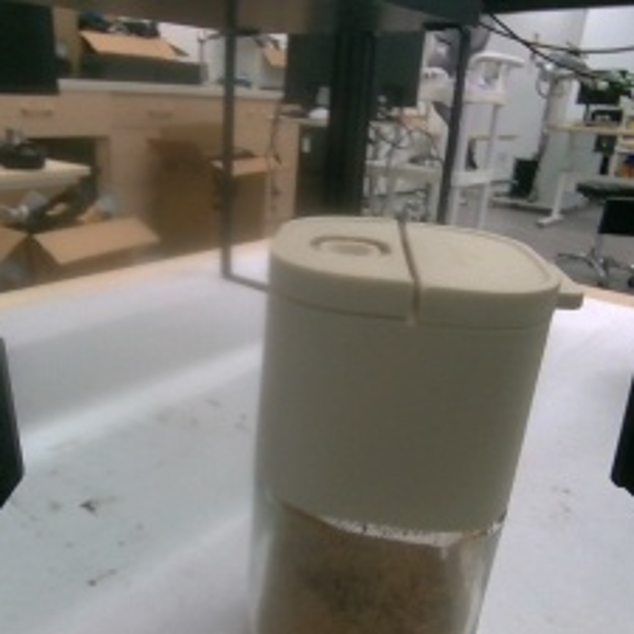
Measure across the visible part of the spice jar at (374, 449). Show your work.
Real span ≈ 5.5 cm
Edges: (256, 441), (518, 460)
Span in the image = sqrt((518 - 256)^2 + (460 - 441)^2) = 263 px
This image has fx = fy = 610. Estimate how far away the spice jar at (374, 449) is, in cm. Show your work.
Distance from the camera = focal length * real span / span in the image = 610 * 5.5 / 263 = 12.8 cm
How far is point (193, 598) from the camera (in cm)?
20.5
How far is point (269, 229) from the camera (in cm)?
296.4
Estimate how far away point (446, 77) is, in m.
2.510
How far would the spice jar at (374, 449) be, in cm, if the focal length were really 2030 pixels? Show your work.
Distance from the camera = focal length * real span / span in the image = 2030 * 5.5 / 263 = 42.5 cm
